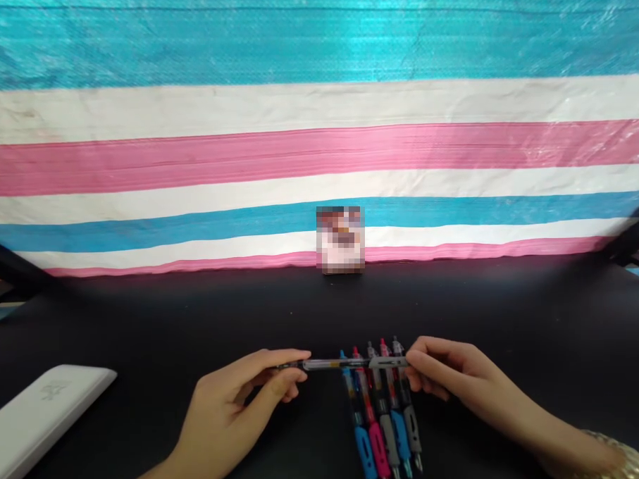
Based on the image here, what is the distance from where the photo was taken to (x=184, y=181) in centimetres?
30.1

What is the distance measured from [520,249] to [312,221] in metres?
0.44

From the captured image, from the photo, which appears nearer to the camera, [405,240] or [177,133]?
[177,133]

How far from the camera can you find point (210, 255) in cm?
43.2

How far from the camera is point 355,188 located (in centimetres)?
33.8

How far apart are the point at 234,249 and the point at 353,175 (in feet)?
0.92

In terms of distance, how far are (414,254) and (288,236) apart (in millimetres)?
255

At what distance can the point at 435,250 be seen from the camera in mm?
413

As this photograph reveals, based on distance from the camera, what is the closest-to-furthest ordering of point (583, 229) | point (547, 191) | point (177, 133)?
point (177, 133) → point (547, 191) → point (583, 229)

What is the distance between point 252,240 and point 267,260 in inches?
2.27

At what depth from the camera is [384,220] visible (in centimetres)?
37.9

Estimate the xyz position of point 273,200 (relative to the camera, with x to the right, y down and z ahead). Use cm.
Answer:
(-6.9, -8.0, 34.5)

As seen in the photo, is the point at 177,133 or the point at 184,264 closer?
the point at 177,133

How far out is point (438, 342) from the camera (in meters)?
0.21

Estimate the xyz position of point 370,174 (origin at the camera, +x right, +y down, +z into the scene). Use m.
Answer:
(0.078, -0.128, 0.319)

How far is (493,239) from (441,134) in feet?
0.92

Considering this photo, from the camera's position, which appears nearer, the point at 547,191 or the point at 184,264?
the point at 547,191

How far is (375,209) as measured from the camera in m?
0.36

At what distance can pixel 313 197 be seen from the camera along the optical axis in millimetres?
346

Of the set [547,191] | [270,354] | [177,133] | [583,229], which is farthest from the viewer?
[583,229]

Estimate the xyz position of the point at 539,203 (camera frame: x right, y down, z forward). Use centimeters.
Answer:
(36.9, -8.0, 32.4)

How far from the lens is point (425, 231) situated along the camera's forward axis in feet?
1.25

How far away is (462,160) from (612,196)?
306 mm
